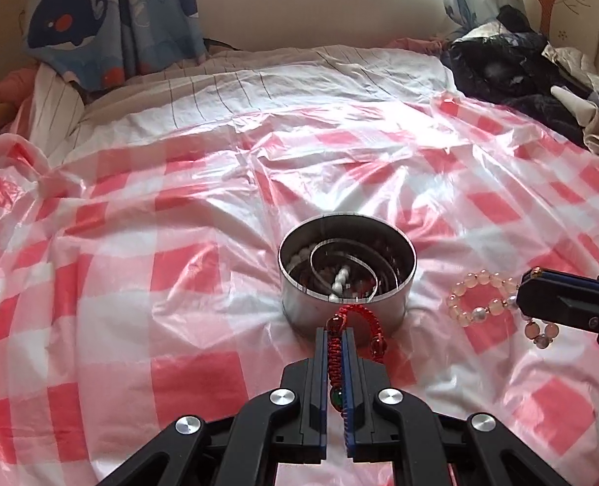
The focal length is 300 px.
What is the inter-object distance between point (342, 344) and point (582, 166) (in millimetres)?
585

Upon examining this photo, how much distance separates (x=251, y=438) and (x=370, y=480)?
11.6 cm

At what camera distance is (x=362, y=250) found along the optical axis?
0.771 ft

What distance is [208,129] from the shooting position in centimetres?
42.1

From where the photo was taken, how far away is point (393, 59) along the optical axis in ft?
2.694

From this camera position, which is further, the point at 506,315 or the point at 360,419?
the point at 506,315

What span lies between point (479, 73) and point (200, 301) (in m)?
0.870

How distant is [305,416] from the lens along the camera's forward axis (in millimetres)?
75

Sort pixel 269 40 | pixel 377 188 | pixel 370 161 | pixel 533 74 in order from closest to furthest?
pixel 377 188 → pixel 370 161 → pixel 533 74 → pixel 269 40

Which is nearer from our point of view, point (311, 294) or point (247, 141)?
point (311, 294)

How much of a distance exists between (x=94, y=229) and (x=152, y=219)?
65 mm

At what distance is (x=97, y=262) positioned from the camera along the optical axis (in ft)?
0.685

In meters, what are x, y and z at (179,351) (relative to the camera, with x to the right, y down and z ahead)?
(-0.075, 0.065, 0.168)

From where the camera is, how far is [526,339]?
18.3 cm

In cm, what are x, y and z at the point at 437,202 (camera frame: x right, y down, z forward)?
(14.9, -4.6, 30.3)

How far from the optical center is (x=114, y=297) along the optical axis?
182mm

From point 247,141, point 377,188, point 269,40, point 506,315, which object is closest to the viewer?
point 506,315

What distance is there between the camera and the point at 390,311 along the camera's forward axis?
0.187 metres

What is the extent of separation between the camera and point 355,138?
427mm

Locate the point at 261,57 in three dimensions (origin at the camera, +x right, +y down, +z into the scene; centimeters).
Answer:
(-12.6, -56.0, 79.1)

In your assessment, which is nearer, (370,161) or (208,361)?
(208,361)

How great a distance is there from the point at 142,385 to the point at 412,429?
15.5cm

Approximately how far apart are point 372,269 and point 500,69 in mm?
782
